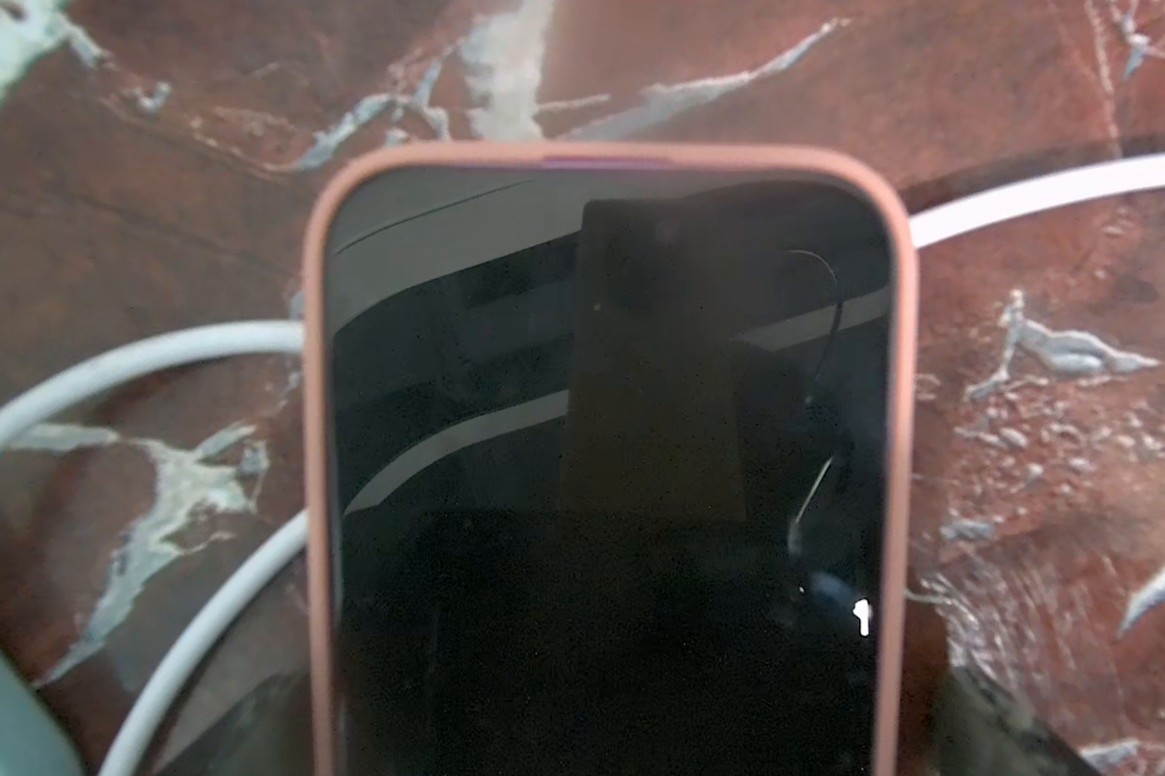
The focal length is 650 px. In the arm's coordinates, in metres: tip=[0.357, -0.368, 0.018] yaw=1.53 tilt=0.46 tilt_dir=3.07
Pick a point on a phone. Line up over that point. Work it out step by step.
Phone: pixel (508, 650)
Spot straight below the gripper: (619, 696)
Error right in the image ≈ -0.015 m
Error up in the image ≈ 0.011 m
Image right, in the arm's axes = (cos(yaw), sin(yaw)) = (cos(1.53), sin(1.53)) = (0.041, 0.999)
Image up, in the arm's axes = (-sin(yaw), cos(yaw)) = (-0.999, 0.041)
Move = error right × image right + error up × image up = -0.015 × (0.041, 0.999) + 0.011 × (-0.999, 0.041) = (-0.012, -0.015) m
Target = tip + move = (0.357, -0.368) + (-0.012, -0.015) = (0.345, -0.383) m
Distance to move = √((-0.012)² + (-0.015)²) = 0.019 m
Lined up before moving (within 0.02 m)? 0.019 < 0.02, so yes
